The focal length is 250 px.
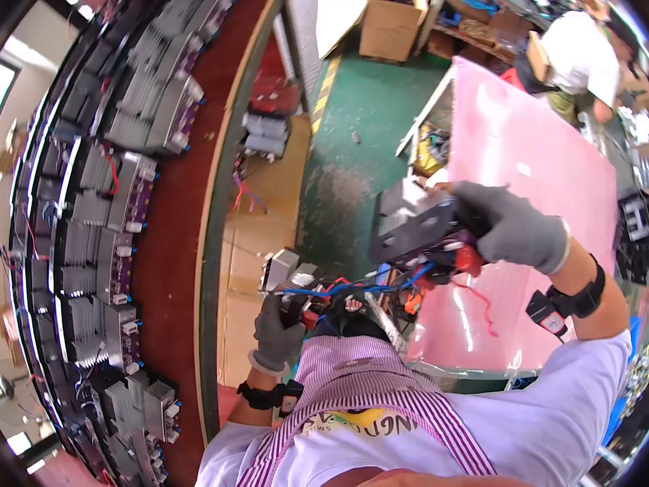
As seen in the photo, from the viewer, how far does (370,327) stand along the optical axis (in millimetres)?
1054

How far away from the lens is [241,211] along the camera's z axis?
68.1 cm

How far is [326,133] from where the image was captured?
125.9 centimetres

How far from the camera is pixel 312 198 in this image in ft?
4.110

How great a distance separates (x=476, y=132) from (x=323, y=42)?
138.0 cm

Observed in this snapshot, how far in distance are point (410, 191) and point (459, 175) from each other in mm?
263

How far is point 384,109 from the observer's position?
122.2 cm

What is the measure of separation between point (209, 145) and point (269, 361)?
319 millimetres

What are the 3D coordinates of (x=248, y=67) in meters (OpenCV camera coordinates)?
(-0.118, -0.274, 0.304)

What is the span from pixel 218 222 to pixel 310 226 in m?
0.932

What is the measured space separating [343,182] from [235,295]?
2.679ft

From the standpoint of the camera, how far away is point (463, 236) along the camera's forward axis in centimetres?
20.3

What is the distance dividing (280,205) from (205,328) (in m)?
0.430

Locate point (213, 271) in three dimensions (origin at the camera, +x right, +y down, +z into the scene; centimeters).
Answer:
(-15.6, 4.0, 32.4)

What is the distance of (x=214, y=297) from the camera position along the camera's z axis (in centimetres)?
32.9

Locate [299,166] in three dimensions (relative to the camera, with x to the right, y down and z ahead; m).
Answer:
(-0.071, -0.221, 0.690)

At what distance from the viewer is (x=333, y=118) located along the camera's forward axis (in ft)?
4.088

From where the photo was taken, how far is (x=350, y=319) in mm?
1164
